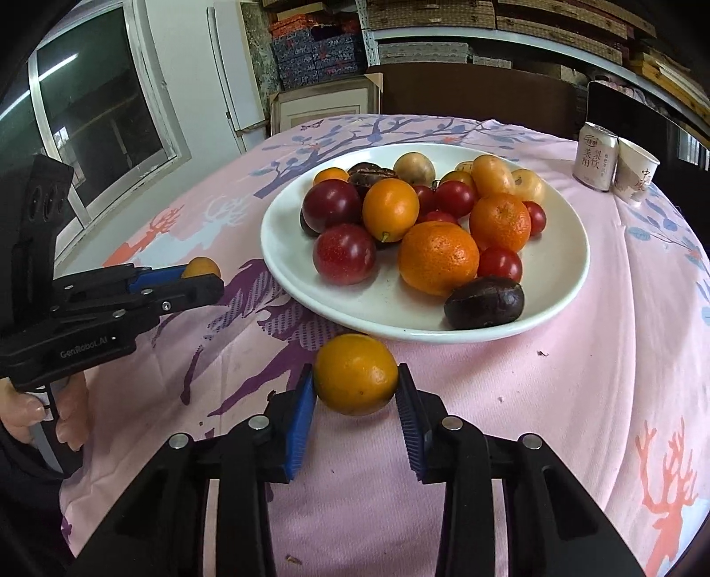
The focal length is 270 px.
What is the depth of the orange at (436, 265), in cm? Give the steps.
Physical size ≈ 4.1 cm
Edge pixels: (429, 294), (447, 222)
Apparent size = √((447 - 429)² + (294 - 222)²) = 74 px
Depth = focal length × physical size / apparent size = 270 × 4.1 / 74 = 15.0 cm
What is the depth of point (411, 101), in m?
0.920
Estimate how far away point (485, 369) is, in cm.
13.2
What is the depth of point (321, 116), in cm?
109.8
